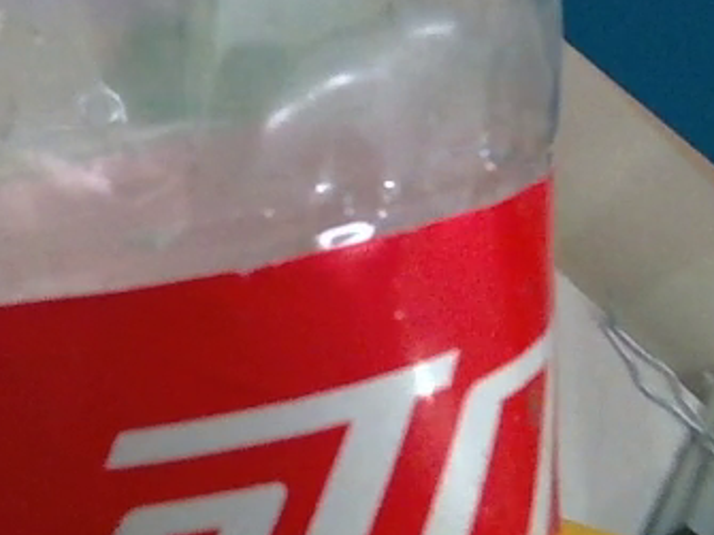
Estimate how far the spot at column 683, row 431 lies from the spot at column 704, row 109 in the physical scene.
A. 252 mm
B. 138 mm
A. 252 mm
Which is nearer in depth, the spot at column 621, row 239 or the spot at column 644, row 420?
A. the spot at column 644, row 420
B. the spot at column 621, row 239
A. the spot at column 644, row 420
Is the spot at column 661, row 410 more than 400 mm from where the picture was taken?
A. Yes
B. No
A. Yes
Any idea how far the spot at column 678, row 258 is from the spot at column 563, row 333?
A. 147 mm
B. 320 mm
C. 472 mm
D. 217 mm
A. 147 mm
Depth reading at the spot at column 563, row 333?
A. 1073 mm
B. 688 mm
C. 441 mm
B. 688 mm
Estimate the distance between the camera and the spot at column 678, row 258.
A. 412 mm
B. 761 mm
B. 761 mm
